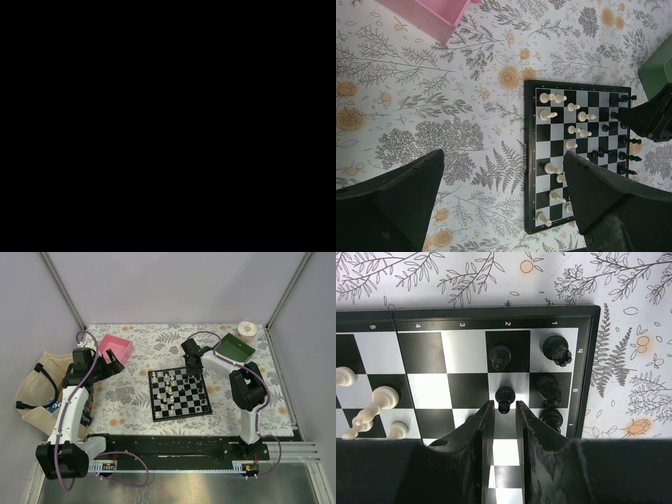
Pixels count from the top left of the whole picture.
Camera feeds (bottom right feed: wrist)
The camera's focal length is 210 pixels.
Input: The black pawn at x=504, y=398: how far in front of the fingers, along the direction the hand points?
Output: 7 mm.
